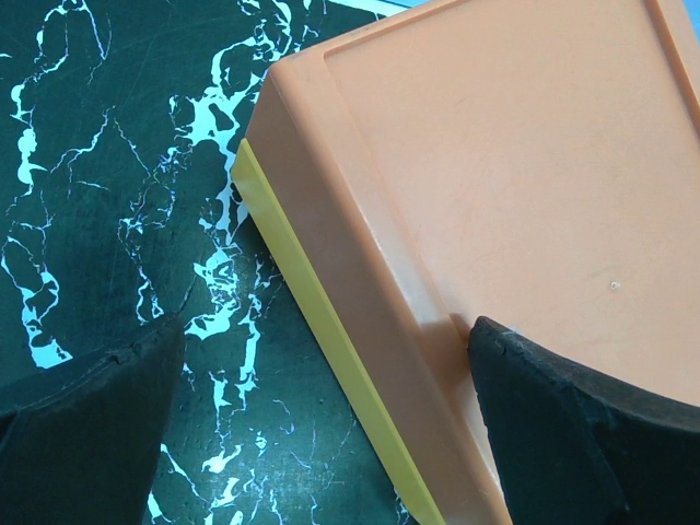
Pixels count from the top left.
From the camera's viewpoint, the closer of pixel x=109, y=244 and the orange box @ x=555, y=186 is the orange box @ x=555, y=186.
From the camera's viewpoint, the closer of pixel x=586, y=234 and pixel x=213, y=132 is pixel x=586, y=234.
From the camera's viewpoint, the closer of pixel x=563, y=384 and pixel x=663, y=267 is pixel x=563, y=384.
